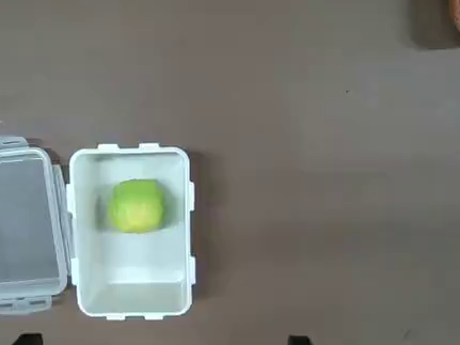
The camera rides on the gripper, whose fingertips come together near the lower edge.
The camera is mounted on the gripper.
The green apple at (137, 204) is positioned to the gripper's left.
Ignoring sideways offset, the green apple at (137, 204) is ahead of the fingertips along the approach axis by 37.5 centimetres.
